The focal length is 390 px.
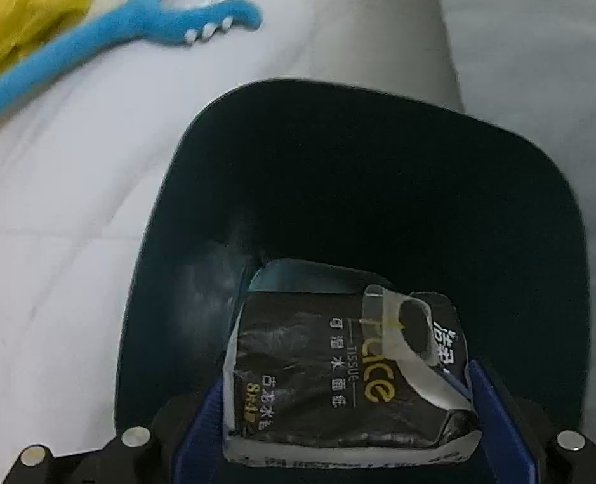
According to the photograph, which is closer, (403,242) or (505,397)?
(505,397)

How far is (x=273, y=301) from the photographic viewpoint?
118 mm

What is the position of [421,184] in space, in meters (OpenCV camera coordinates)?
(0.085, -0.041, 0.263)

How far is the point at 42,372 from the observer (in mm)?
393

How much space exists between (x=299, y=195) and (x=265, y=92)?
122 mm

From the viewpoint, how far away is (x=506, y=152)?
20.1cm

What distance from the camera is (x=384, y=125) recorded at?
0.694 ft

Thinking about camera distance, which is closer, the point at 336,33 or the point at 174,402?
the point at 174,402

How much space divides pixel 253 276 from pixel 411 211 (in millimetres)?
201

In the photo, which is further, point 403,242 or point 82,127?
point 82,127

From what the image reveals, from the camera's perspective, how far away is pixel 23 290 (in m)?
0.418

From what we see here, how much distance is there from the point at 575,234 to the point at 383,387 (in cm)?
16.4

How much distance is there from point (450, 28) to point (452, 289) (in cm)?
27.3

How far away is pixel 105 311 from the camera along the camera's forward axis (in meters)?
0.422

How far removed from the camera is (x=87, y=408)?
0.387 m

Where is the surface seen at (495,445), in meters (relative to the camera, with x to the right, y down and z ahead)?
(0.048, 0.051, 0.078)

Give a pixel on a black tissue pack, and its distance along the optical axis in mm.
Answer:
(350, 379), 99 mm

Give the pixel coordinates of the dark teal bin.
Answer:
[357, 195]

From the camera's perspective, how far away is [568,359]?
0.168 meters
